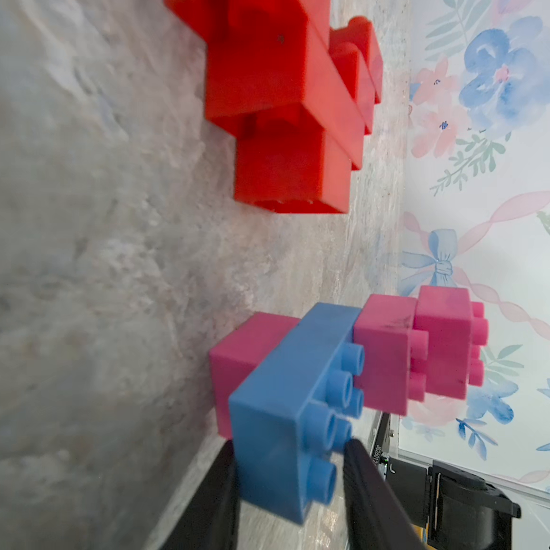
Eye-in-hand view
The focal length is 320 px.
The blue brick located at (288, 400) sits 30 millimetres from the gripper's fingertips.
